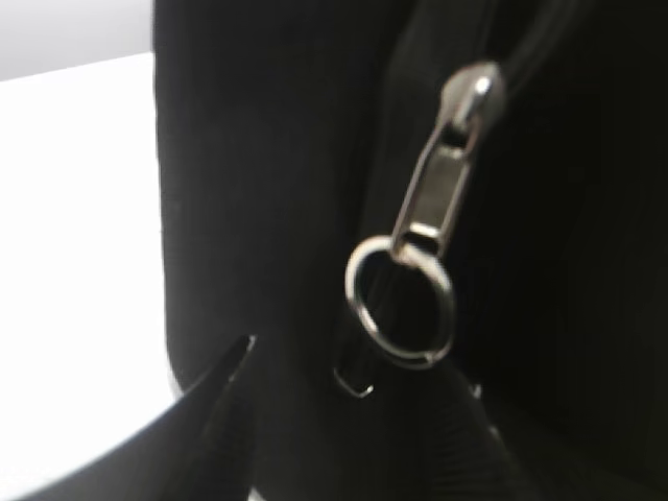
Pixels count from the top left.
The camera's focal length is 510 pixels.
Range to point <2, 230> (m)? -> 0.231 m or so.
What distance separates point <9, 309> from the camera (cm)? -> Around 20.1 cm.
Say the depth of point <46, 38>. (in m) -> Estimated at 0.387 m.
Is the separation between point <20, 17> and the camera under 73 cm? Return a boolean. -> True
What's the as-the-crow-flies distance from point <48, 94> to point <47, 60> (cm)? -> 9.4 cm or so.
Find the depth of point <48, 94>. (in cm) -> Around 31.8 cm.
